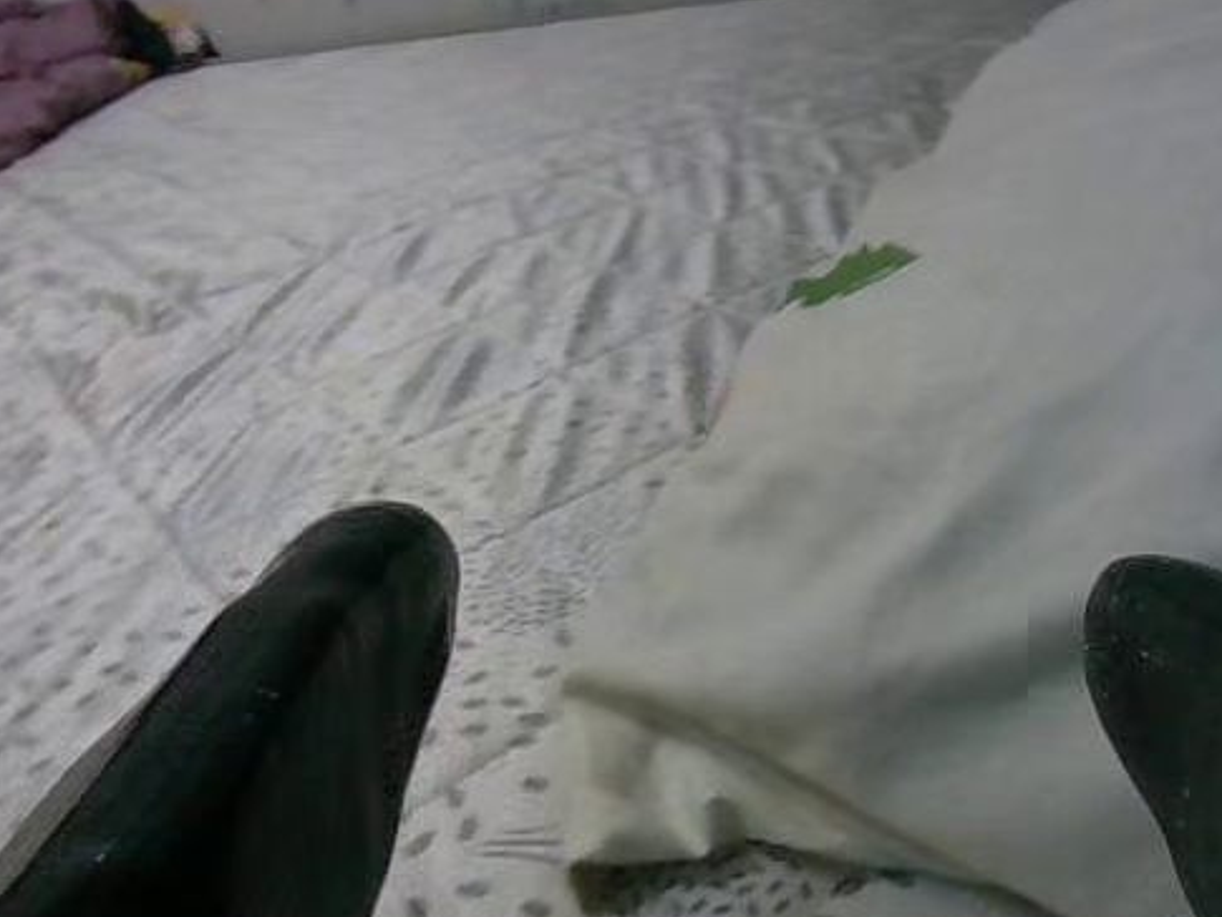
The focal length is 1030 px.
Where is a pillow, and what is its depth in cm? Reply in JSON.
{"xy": [1190, 316], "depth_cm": 22.5}
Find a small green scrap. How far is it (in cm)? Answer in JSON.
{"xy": [860, 270], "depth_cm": 29.8}
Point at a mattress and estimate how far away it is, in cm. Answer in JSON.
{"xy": [462, 273], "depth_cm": 66.4}
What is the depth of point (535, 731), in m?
0.325
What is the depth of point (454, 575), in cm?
10.6
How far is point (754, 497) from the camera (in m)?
0.273
